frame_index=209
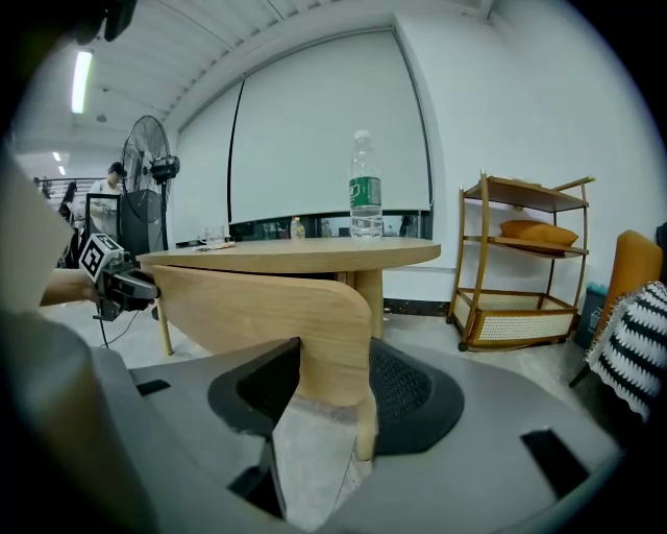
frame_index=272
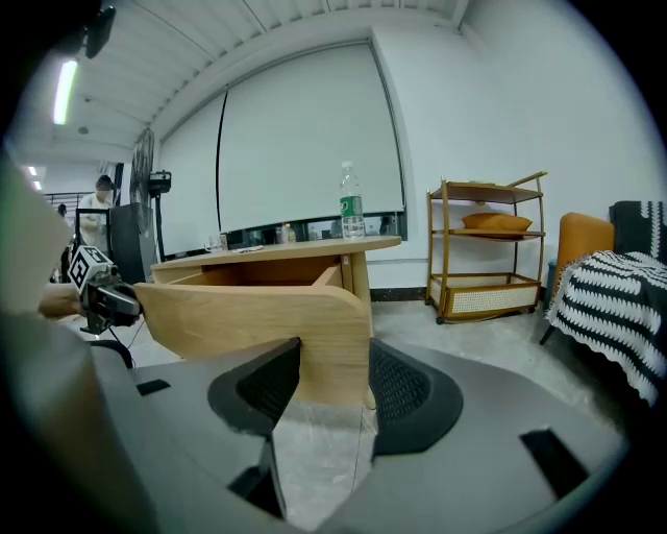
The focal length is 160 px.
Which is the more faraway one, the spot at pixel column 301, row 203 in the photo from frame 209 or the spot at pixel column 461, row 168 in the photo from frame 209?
It's the spot at pixel column 301, row 203 in the photo from frame 209.

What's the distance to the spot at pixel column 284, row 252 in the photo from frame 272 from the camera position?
Around 26.3 centimeters.

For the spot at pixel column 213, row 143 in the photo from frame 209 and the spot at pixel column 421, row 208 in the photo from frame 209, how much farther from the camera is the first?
43.2 centimeters farther.

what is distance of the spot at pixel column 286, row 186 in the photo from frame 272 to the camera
It's roughly 121.9 centimeters from the lens.

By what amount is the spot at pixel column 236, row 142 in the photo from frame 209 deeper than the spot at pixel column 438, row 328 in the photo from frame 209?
Estimated 52.0 centimeters.

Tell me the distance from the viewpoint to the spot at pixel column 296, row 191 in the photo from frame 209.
113.6 centimeters from the camera.

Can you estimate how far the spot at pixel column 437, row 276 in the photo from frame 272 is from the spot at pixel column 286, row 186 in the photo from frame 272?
approx 132.7 centimeters

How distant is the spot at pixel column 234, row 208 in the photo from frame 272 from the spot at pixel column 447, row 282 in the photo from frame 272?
It's about 183.5 centimeters.

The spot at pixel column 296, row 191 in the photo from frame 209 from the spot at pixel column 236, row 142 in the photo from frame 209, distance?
Approximately 100.3 centimeters.

